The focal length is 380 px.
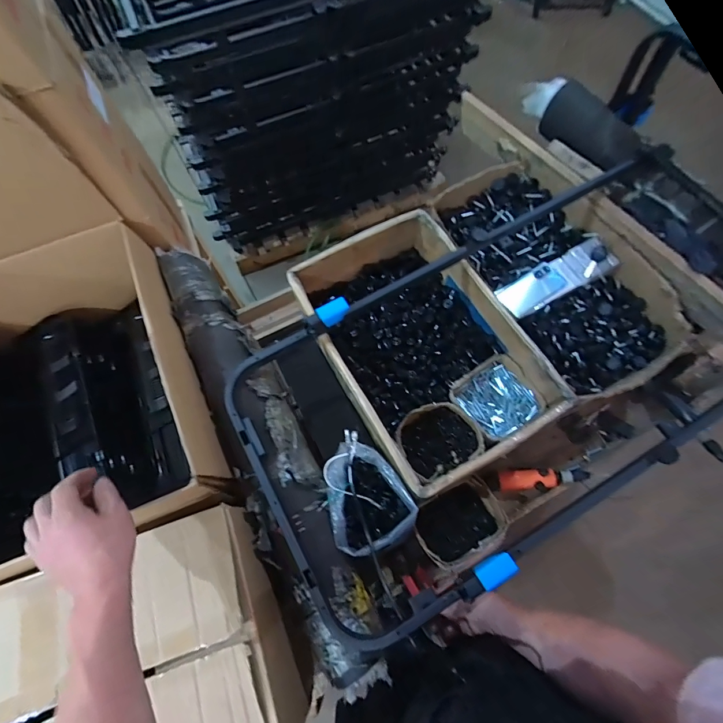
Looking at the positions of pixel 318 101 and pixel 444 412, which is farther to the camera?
pixel 318 101

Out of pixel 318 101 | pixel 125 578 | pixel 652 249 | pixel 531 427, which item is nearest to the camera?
pixel 125 578

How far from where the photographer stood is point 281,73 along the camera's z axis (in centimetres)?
119.9

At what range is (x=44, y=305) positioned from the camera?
842 mm

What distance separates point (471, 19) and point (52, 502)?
169.4 cm

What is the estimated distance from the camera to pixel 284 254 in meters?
1.770

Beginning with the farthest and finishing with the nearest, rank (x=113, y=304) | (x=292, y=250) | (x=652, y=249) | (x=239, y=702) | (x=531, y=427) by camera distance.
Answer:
(x=292, y=250), (x=113, y=304), (x=652, y=249), (x=531, y=427), (x=239, y=702)

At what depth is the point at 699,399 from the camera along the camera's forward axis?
79.8 cm

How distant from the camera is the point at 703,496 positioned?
106.8cm

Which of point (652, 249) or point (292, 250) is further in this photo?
point (292, 250)

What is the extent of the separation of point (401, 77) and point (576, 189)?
1.142 meters

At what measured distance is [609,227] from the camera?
0.857 meters

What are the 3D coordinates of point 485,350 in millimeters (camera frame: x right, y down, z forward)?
(271, -23, 832)

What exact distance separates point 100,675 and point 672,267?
3.500 ft

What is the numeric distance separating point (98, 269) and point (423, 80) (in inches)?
57.42

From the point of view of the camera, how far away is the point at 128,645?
15.10 inches

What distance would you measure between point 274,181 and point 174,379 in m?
1.342

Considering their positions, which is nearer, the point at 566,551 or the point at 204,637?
the point at 204,637

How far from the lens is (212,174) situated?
4.390 feet

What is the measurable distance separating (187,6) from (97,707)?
1.818m

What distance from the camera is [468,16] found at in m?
1.249

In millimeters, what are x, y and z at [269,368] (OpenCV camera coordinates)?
(-182, 14, 749)

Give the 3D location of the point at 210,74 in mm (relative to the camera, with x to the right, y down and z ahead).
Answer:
(-434, -824, 1093)
